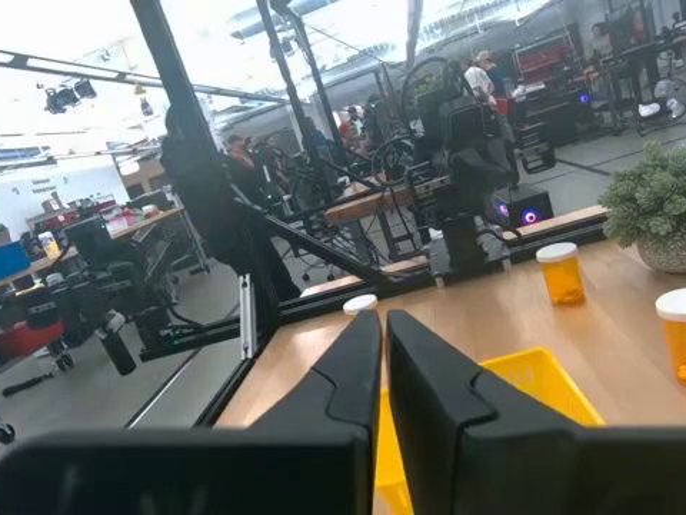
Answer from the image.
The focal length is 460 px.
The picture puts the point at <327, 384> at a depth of 0.07 m.
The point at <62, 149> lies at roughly 4.11 m from the camera.
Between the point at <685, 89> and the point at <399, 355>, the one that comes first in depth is the point at <399, 355>.
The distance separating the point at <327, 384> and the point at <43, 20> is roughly 4.80 m.
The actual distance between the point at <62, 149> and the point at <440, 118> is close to 4.47 m.
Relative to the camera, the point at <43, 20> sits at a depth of 3.70 m.
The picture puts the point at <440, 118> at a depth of 0.62 m.
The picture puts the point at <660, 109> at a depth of 3.96 m.
